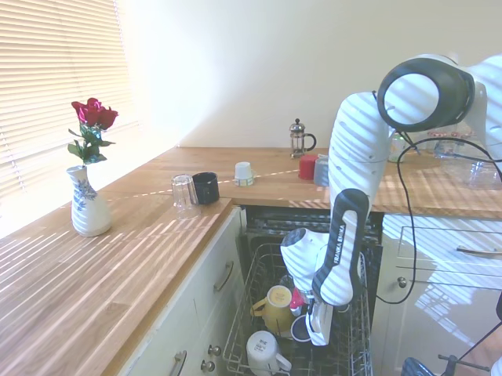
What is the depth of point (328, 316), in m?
0.773
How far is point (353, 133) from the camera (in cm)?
56.0
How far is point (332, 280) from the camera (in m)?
0.615
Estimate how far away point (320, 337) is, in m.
0.717
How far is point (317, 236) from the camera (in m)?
0.718
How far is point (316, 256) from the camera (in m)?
0.724
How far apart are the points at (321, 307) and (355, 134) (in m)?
0.430
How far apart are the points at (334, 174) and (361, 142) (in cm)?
8.2
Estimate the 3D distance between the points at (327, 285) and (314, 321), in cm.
14.7
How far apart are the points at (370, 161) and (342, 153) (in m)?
0.053
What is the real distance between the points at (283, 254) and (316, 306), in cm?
15.5
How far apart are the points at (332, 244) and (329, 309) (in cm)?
28.1
